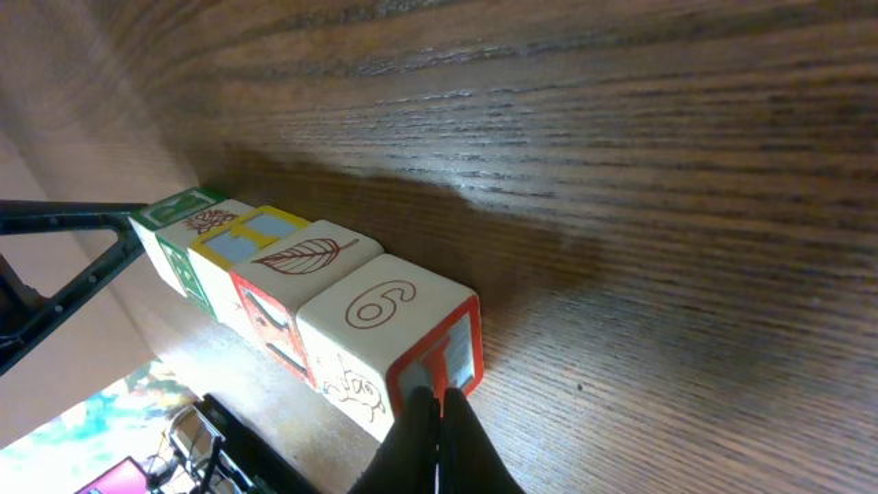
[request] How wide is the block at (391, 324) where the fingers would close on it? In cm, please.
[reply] 4.3 cm
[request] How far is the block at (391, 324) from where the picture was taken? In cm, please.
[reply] 9.2 cm
